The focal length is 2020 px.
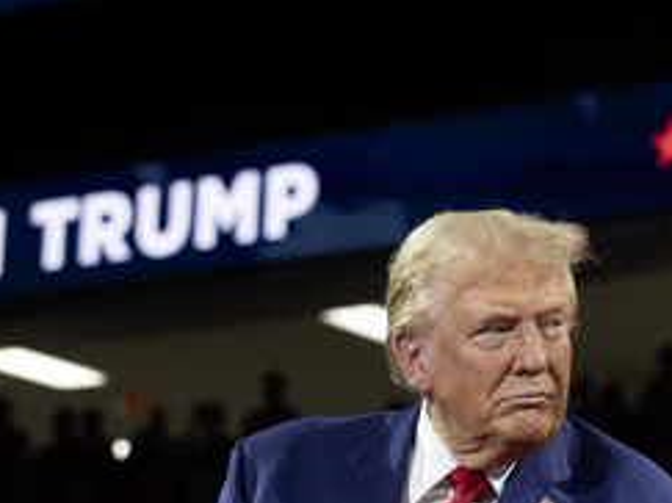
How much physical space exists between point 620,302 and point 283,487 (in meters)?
9.08

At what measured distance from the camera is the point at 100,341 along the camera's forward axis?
11738 mm

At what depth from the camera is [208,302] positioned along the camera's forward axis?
8.90 meters

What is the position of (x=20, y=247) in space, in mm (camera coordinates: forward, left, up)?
(9070, 1424, 19)

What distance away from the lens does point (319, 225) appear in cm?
830

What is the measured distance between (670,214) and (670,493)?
568 centimetres

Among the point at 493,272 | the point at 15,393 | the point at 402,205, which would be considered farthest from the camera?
the point at 15,393

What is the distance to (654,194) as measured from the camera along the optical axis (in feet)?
25.4

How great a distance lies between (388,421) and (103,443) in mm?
8732

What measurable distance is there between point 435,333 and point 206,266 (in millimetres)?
6490

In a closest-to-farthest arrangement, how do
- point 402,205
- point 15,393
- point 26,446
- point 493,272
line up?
point 493,272, point 402,205, point 26,446, point 15,393

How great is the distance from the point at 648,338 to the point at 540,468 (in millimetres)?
10072

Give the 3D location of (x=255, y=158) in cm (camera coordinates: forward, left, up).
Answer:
(854, 34, 39)

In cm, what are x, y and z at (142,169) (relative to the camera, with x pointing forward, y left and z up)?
(885, 85, 36)

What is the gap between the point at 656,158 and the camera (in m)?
7.81

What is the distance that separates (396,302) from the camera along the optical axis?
2066 millimetres

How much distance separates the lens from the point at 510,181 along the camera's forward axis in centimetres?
812

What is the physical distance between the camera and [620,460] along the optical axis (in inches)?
83.2

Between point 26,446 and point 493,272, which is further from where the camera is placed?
point 26,446

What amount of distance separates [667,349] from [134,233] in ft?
9.07

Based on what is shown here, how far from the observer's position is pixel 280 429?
2.18 metres

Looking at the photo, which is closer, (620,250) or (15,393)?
(620,250)
